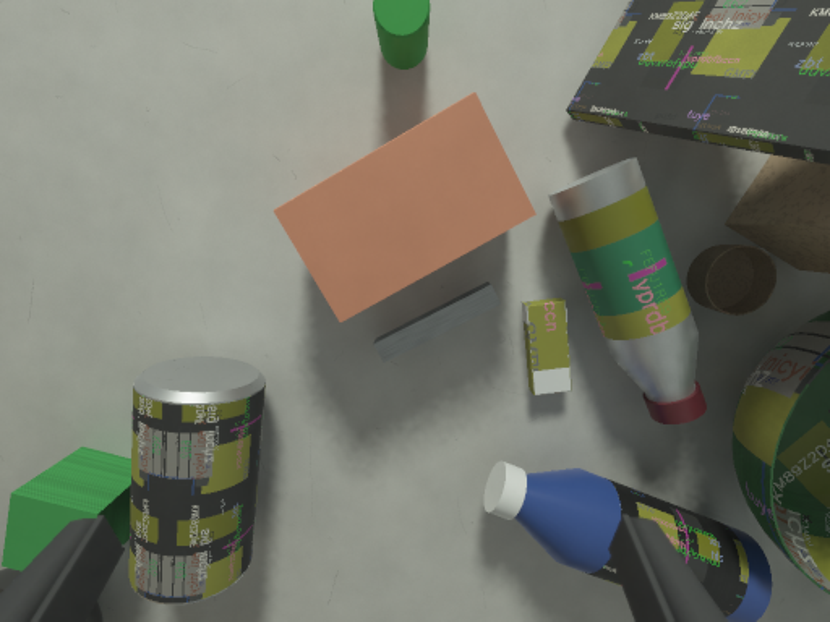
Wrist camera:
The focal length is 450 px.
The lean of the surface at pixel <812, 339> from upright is 10 deg.
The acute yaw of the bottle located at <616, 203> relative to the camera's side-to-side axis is 65 deg.
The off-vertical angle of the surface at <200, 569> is 61 deg.
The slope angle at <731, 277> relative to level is 0 deg.
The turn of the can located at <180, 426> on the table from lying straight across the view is 82 deg.
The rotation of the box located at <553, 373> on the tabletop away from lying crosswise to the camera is 83 deg.
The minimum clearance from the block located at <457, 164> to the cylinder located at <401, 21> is 0.04 metres.
